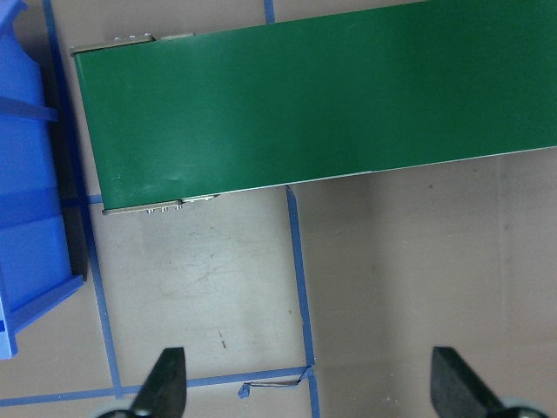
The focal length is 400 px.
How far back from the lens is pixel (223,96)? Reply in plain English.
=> I'd estimate 38.5 cm.
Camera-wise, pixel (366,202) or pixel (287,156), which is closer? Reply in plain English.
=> Pixel (287,156), by the look of it.
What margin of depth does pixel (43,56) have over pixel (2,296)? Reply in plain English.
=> Roughly 10.7 cm.
